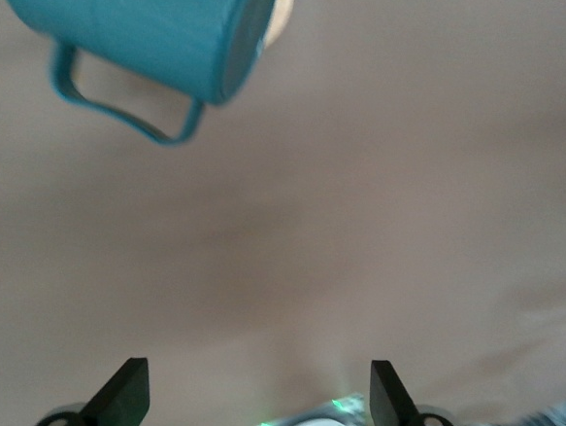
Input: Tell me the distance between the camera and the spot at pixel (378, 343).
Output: 62.9 cm
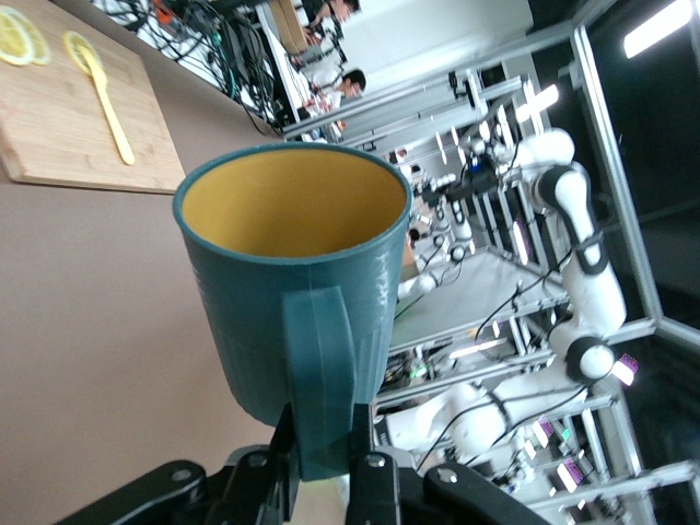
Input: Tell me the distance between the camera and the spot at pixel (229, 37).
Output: 121.4 cm
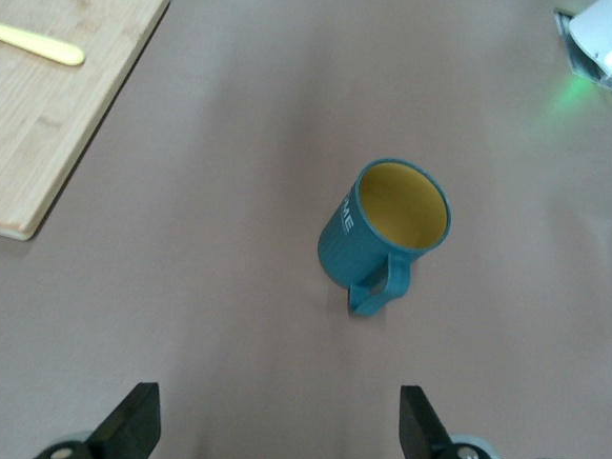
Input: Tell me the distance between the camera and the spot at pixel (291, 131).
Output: 43.3 cm
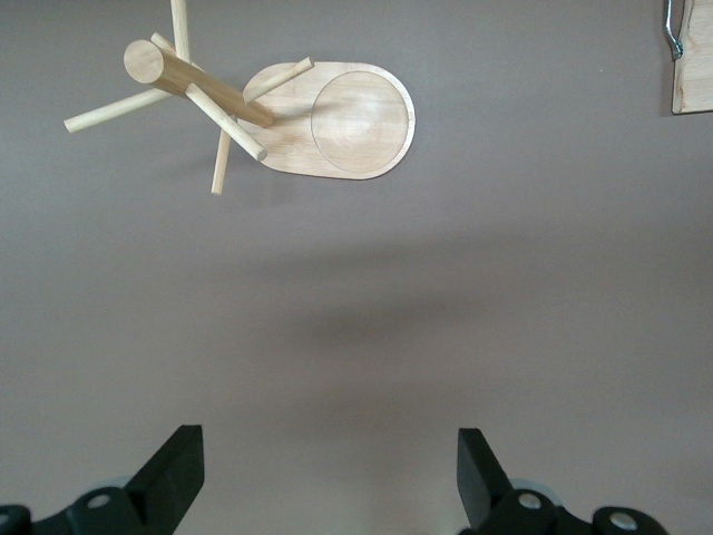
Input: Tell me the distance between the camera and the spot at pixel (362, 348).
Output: 60.2 cm
